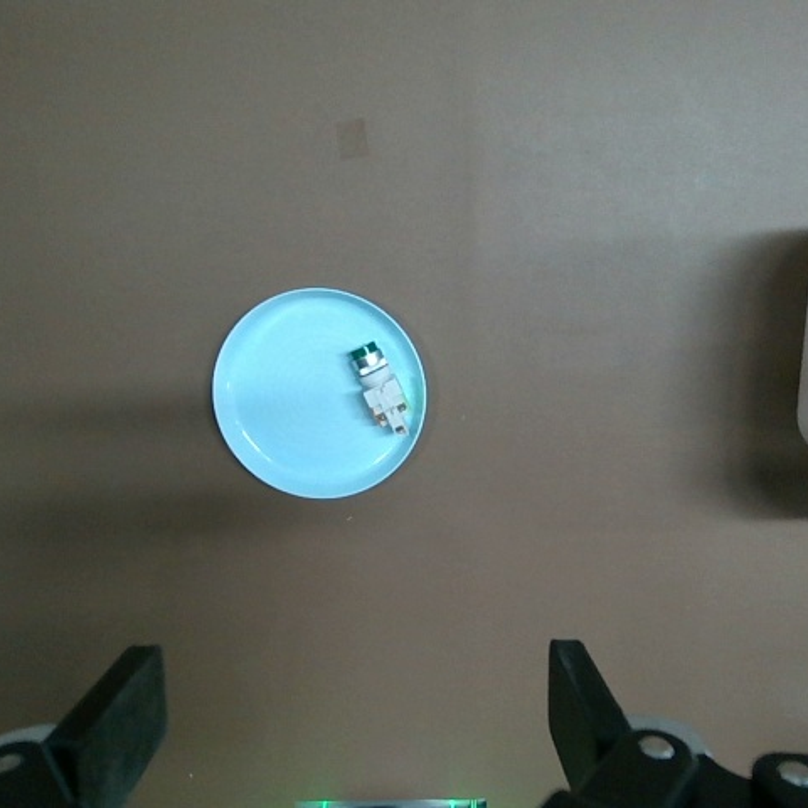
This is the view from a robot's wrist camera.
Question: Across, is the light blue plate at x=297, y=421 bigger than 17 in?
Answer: no

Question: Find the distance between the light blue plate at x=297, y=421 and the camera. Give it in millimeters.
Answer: 580 mm

